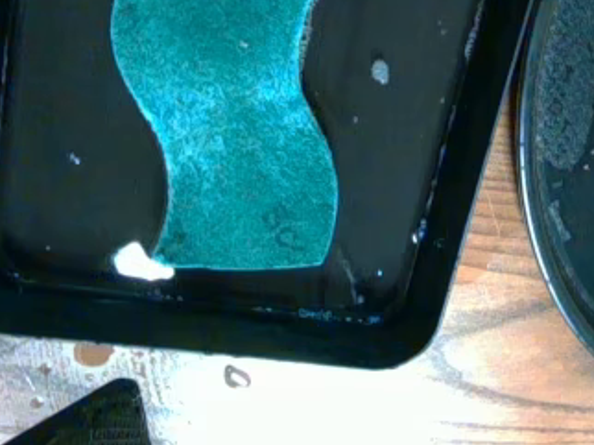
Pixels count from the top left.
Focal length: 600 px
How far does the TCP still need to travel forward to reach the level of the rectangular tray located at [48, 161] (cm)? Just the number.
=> 14.3
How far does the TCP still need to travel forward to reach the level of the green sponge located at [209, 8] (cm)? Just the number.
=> 16.6
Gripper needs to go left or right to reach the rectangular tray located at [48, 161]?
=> left
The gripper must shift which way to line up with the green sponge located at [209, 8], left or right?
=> left
